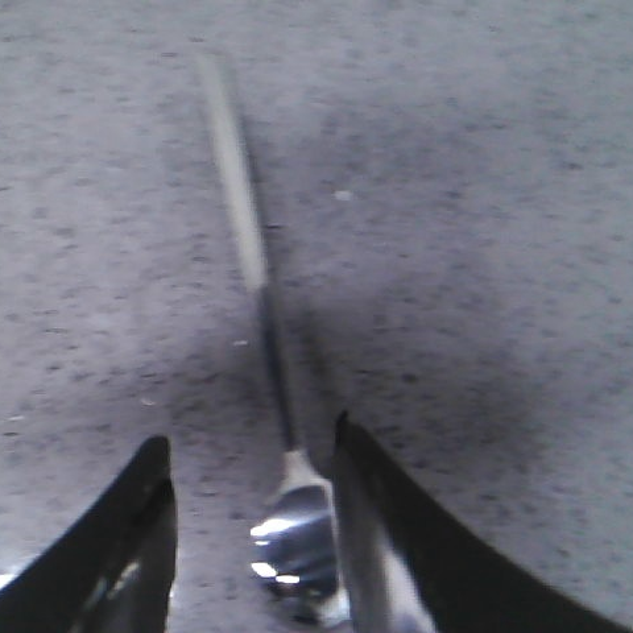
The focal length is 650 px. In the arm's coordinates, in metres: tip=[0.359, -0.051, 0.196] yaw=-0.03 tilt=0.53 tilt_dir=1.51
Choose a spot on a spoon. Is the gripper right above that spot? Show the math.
Spoon: pixel (294, 541)
Spot straight below the gripper: (251, 452)
Error right in the image ~ 0.012 m
Error up in the image ~ -0.026 m
Image right, in the arm's axes = (cos(yaw), sin(yaw)) = (cos(-0.03), sin(-0.03)) = (1.000, -0.030)
Image up, in the arm's axes = (-sin(yaw), cos(yaw)) = (0.030, 1.000)
Move = error right * image right + error up * image up = 0.012 * (1.000, -0.030) + (-0.026) * (0.030, 1.000) = (0.011, -0.026) m
Target = tip + move = (0.359, -0.051) + (0.011, -0.026) = (0.370, -0.077) m
Length of the move = sqrt(0.011**2 + (-0.026)**2) = 0.028 m
Lined up (within 0.02 m)? 0.028 >= 0.02, so no
